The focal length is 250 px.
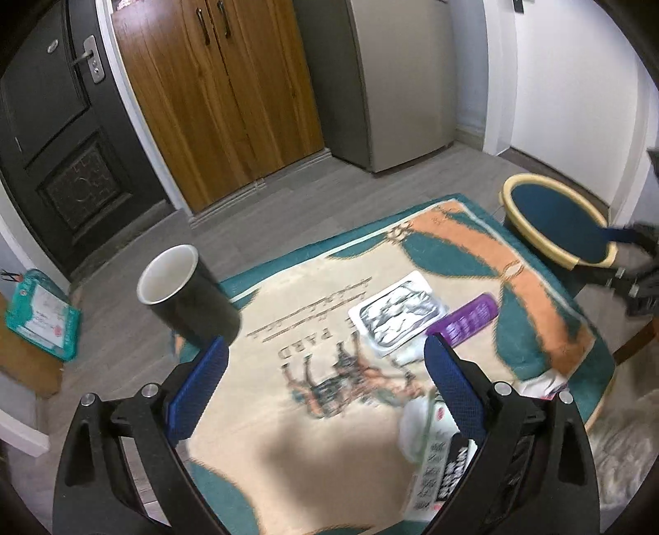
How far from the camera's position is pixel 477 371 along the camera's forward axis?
75 millimetres

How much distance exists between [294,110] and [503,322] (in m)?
0.906

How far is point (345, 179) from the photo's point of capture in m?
0.927

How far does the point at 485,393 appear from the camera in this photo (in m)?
0.064

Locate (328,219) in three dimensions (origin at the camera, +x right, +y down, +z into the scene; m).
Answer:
(0.006, -0.158, 0.784)

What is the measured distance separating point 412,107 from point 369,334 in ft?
2.885

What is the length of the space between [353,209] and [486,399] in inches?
30.44

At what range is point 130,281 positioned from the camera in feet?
2.577

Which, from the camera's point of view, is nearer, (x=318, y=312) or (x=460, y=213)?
(x=318, y=312)

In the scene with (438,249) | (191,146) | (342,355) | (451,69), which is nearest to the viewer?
(342,355)

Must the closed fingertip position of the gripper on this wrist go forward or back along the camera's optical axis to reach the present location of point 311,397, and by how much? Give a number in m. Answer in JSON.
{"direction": "forward", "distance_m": 0.099}

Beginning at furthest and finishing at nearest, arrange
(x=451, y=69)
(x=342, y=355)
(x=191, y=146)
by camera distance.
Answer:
(x=451, y=69)
(x=191, y=146)
(x=342, y=355)

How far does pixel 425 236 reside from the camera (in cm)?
34.3

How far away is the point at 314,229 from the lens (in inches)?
30.11

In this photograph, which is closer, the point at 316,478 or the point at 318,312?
the point at 316,478

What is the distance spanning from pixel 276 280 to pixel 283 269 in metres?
0.018

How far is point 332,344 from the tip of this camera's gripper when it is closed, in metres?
0.144

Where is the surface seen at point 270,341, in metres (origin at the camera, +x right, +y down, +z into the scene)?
(-0.064, 0.083, 0.281)

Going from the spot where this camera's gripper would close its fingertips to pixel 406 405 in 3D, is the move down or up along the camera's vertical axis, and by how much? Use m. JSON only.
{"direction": "down", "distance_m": 0.089}

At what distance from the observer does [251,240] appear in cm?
78.3

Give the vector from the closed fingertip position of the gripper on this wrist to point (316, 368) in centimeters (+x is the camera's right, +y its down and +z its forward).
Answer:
(-1.0, 6.8, 12.1)

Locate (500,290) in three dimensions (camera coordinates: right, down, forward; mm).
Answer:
(218, 26, 263)

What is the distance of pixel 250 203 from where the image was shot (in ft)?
3.025

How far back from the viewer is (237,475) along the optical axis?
17.7 centimetres

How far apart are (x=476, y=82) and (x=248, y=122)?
1.013 metres

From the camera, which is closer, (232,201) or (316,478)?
(316,478)

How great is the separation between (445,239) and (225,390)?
346 mm
